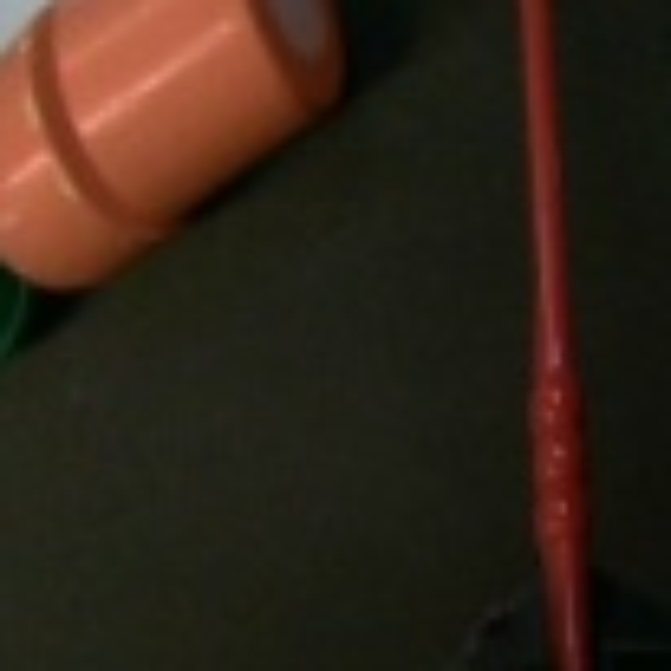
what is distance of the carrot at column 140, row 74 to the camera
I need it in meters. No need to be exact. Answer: 0.19 meters
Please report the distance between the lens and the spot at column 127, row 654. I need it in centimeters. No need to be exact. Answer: 28 centimeters
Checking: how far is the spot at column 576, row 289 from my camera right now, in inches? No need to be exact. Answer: 8 inches
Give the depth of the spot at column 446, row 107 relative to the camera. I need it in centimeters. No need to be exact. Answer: 20 centimeters
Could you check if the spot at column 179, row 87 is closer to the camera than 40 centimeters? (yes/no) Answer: yes
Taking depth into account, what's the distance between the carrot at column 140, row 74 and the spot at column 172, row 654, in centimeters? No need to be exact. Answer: 13 centimeters
